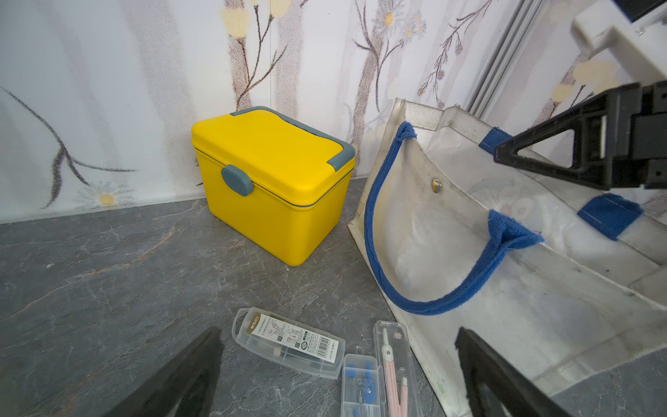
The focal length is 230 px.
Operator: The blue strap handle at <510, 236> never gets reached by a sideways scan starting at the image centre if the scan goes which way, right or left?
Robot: left
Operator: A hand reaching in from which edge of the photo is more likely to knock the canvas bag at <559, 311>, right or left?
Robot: right
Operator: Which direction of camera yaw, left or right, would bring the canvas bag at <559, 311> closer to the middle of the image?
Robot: right
